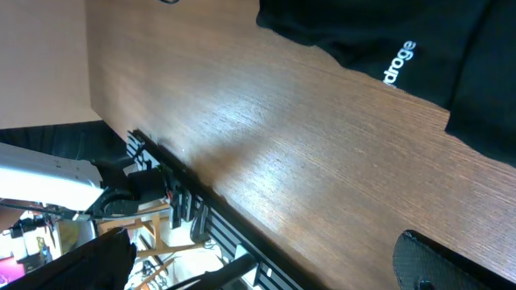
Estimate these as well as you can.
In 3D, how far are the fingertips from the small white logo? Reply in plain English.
From the fingertips, the distance to the small white logo comes to 21 cm.
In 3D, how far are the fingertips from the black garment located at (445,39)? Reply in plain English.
From the fingertips, the distance to the black garment located at (445,39) comes to 21 cm.
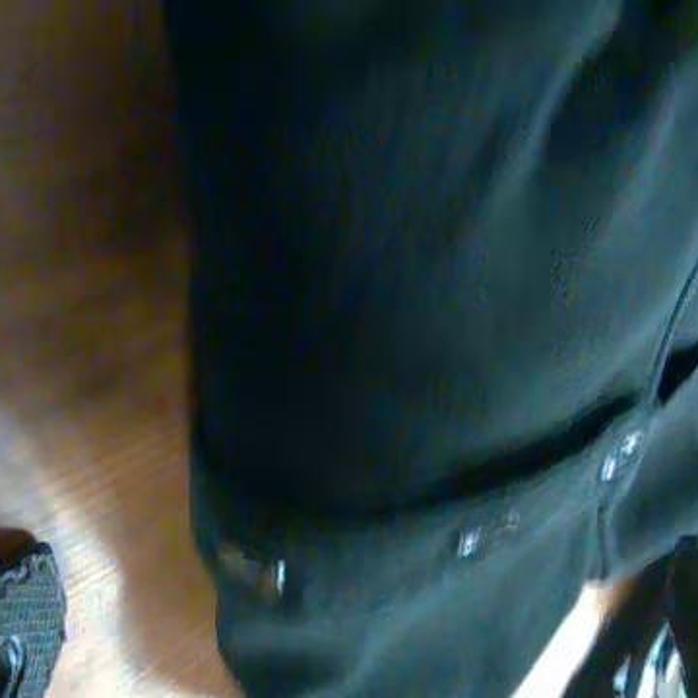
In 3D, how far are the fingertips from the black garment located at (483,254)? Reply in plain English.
From the fingertips, the distance to the black garment located at (483,254) comes to 5 cm.
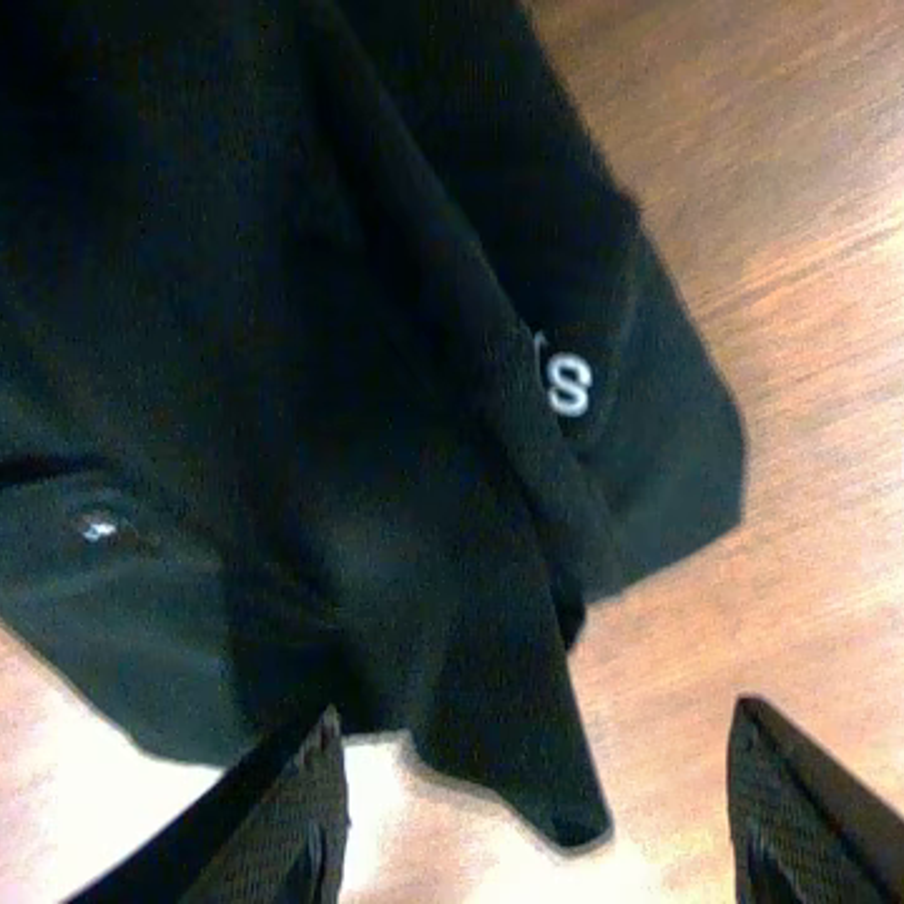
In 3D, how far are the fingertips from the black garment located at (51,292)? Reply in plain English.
From the fingertips, the distance to the black garment located at (51,292) comes to 12 cm.
